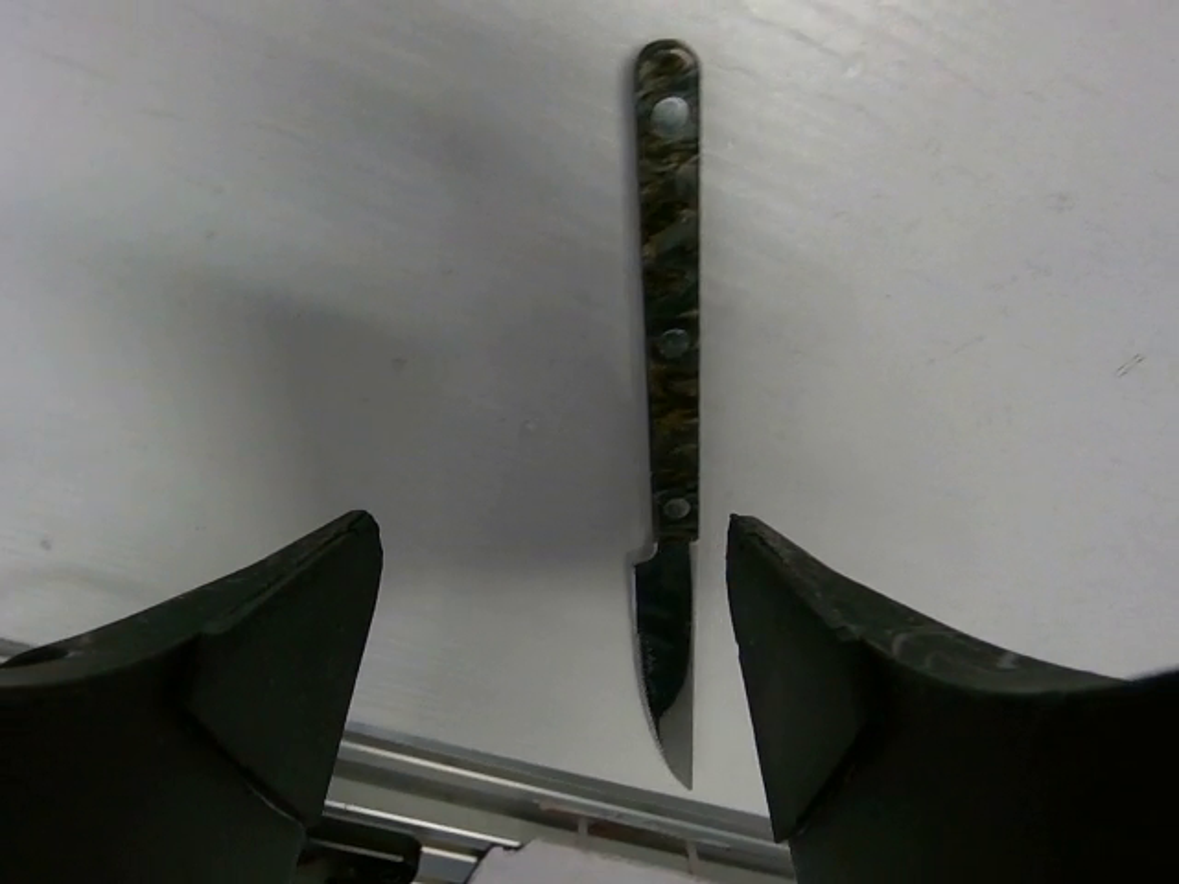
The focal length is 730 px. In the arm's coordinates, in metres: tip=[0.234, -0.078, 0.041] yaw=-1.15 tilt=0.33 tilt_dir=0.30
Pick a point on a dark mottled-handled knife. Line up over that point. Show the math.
Dark mottled-handled knife: at (669, 65)
Spot straight below the gripper: (549, 441)
Offset right in the image ~ 0.024 m
Offset up in the image ~ 0.082 m
Image right, in the arm's axes = (cos(yaw), sin(yaw)) = (cos(-1.15), sin(-1.15)) = (0.408, -0.913)
Image up, in the arm's axes = (-sin(yaw), cos(yaw)) = (0.913, 0.408)
Move = offset right * image right + offset up * image up = 0.024 * (0.408, -0.913) + 0.082 * (0.913, 0.408) = (0.085, 0.012) m
Target = tip + move = (0.234, -0.078) + (0.085, 0.012) = (0.319, -0.066) m
Length of the move = sqrt(0.085**2 + 0.012**2) = 0.086 m
Lined up before the move (within 0.02 m)? 0.086 >= 0.02, so no
